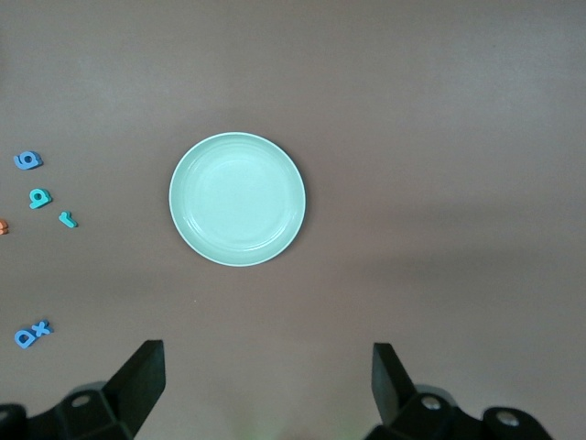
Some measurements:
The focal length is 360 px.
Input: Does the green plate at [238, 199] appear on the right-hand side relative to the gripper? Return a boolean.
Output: false
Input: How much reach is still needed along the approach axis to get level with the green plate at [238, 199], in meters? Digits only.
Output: 0.38
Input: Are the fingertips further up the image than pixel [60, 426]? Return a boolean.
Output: true
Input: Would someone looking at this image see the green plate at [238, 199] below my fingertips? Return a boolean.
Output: false
